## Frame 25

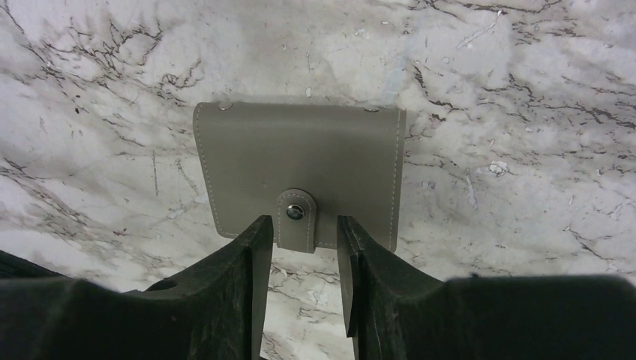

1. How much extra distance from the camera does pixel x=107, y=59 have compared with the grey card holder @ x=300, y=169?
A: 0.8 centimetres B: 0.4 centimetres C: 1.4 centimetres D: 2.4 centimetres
D
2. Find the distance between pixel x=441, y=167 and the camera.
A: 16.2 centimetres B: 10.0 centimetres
A
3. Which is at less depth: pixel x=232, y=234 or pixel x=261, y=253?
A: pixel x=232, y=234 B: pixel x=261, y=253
B
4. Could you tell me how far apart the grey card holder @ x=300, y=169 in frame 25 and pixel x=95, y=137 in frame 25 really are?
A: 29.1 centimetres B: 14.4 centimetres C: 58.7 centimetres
B
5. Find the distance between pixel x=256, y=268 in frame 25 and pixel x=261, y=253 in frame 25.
1.2 centimetres
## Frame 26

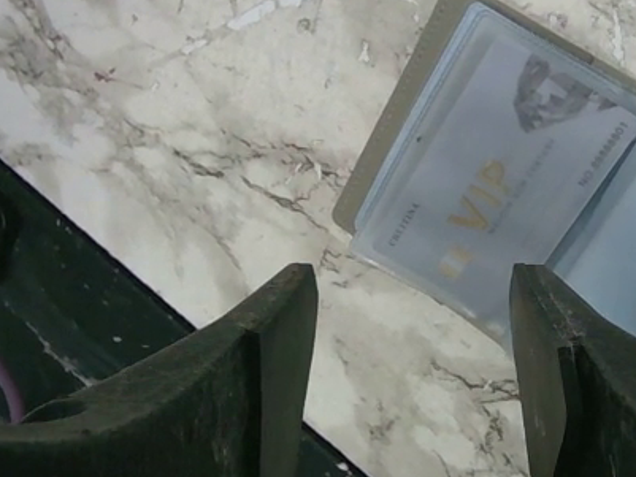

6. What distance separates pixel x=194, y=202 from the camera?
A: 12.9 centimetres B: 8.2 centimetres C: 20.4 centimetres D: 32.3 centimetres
D
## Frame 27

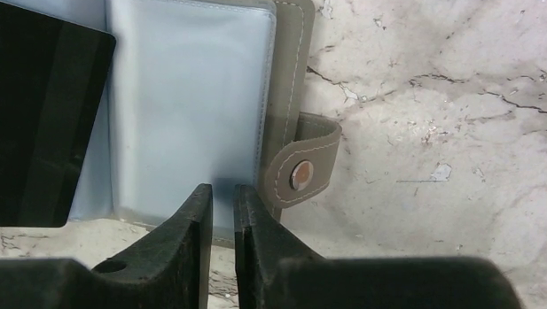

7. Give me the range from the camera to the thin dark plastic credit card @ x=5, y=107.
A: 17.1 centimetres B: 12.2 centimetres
B
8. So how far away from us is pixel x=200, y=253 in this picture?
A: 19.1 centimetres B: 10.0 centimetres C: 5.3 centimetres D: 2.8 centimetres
B
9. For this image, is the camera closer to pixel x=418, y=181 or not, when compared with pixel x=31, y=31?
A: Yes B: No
B
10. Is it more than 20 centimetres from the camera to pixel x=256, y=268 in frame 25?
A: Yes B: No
B
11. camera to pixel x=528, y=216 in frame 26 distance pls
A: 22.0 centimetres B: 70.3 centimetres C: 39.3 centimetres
A
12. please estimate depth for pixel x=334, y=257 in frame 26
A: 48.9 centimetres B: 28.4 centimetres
B
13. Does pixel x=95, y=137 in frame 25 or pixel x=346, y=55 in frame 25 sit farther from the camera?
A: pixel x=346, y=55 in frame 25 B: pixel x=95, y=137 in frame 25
B
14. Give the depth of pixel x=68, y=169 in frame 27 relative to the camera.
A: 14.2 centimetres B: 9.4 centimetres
A
